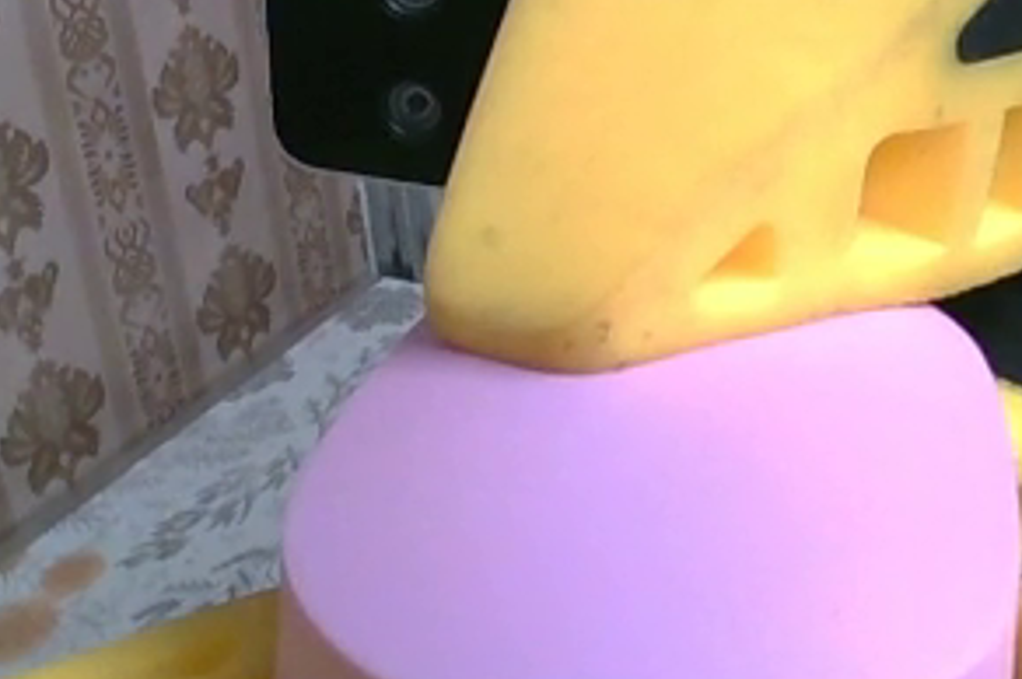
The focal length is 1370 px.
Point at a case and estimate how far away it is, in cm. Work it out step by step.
Position in the image: (652, 652)
Edge pixels: (278, 645), (1013, 645)
Span in the image = 1013 - 278 = 735 px
True span ≈ 3.7 cm
Distance from the camera = focal length × true span / span in the image = 1370 × 3.7 / 735 = 6.9 cm
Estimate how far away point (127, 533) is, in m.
0.66
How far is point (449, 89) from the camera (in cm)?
18.2
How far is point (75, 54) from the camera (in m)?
0.69
